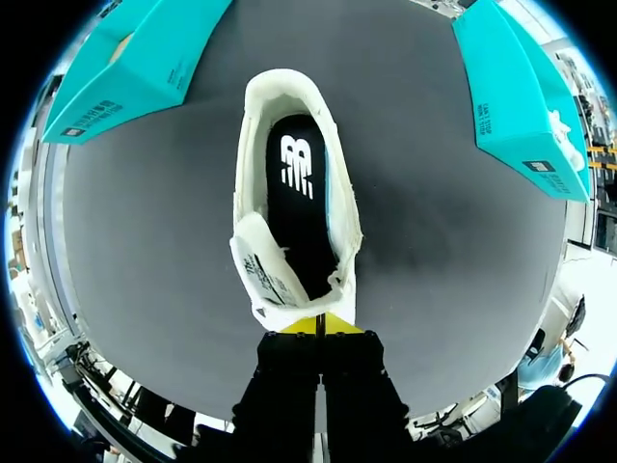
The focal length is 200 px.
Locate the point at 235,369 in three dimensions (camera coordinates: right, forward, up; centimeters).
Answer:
(-14.5, 26.5, -22.2)

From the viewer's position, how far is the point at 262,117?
12.8cm

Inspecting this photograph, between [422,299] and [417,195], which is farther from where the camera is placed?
[422,299]

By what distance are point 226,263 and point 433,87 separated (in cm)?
36.6

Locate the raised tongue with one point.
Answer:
(263, 275)

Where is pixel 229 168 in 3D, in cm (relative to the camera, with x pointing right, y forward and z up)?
(-10.4, 20.3, 7.8)

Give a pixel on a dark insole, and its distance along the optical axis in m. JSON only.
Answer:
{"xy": [299, 182], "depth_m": 0.176}

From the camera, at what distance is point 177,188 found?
7.96 inches

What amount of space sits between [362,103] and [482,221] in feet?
0.79

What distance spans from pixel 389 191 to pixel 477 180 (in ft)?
0.50

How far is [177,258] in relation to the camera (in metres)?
0.22

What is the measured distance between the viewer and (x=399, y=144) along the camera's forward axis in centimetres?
21.0

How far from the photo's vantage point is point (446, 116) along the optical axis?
20.3 cm

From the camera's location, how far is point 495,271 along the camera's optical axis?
0.26 meters

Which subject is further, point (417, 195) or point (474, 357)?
point (474, 357)

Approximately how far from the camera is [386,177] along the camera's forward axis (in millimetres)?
217

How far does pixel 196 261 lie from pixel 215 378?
238 mm

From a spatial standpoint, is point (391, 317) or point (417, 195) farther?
point (391, 317)

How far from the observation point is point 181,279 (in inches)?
8.93
